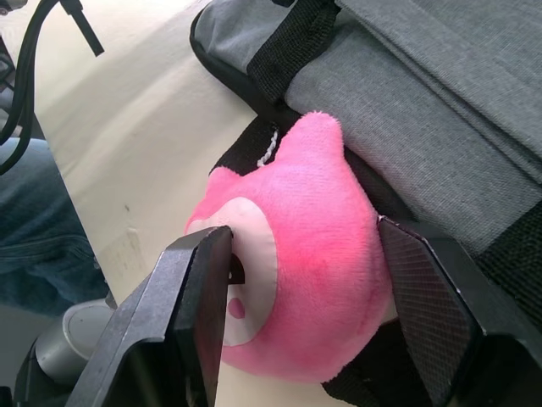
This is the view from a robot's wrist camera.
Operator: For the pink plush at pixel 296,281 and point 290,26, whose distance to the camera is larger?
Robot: point 290,26
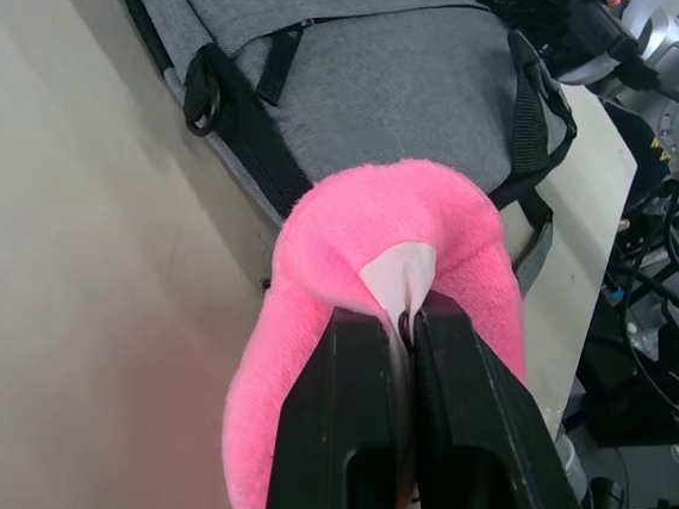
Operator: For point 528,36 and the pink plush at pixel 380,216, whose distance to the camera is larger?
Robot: point 528,36
